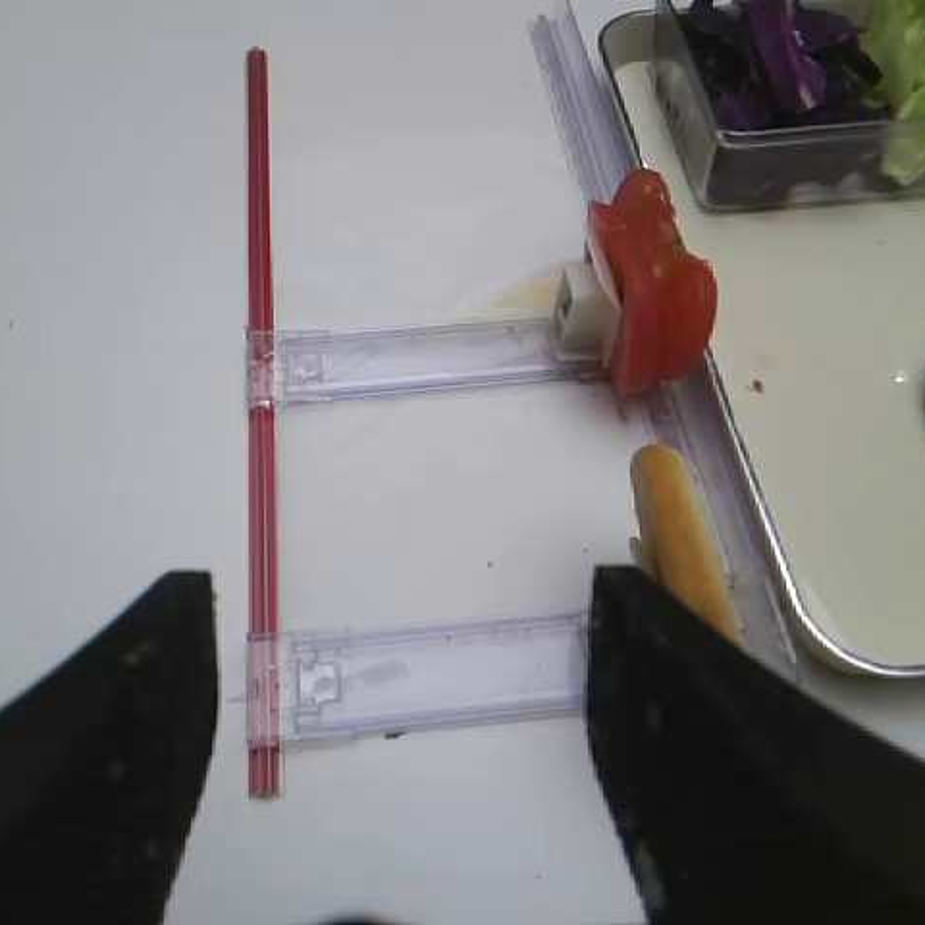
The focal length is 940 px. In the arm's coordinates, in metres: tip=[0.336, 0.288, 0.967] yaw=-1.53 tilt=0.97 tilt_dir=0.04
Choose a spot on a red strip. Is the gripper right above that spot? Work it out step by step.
Red strip: pixel (264, 548)
Spot straight below the gripper: (395, 887)
Error right in the image: about -0.049 m
Error up in the image: about 0.117 m
Image right, in the arm's axes = (cos(yaw), sin(yaw)) = (cos(-1.53), sin(-1.53)) = (0.041, -0.999)
Image up, in the arm's axes = (-sin(yaw), cos(yaw)) = (0.999, 0.041)
Move = error right * image right + error up * image up = -0.049 * (0.041, -0.999) + 0.117 * (0.999, 0.041) = (0.115, 0.054) m
Goal = tip + move = (0.336, 0.288) + (0.115, 0.054) = (0.451, 0.342) m
Distance to move = sqrt(0.115^2 + 0.054^2) = 0.127 m
Lined up (within 0.02 m)? 0.127 >= 0.02, so no
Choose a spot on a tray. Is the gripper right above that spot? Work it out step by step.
Tray: pixel (843, 299)
Spot straight below the gripper: (395, 887)
Error right in the image: about 0.203 m
Error up in the image: about 0.234 m
Image right, in the arm's axes = (cos(yaw), sin(yaw)) = (cos(-1.53), sin(-1.53)) = (0.041, -0.999)
Image up, in the arm's axes = (-sin(yaw), cos(yaw)) = (0.999, 0.041)
Move = error right * image right + error up * image up = 0.203 * (0.041, -0.999) + 0.234 * (0.999, 0.041) = (0.242, -0.193) m
Goal = tip + move = (0.336, 0.288) + (0.242, -0.193) = (0.578, 0.095) m
Distance to move = sqrt(0.242^2 + (-0.193)^2) = 0.310 m
Lined up (within 0.02 m)? 0.310 >= 0.02, so no
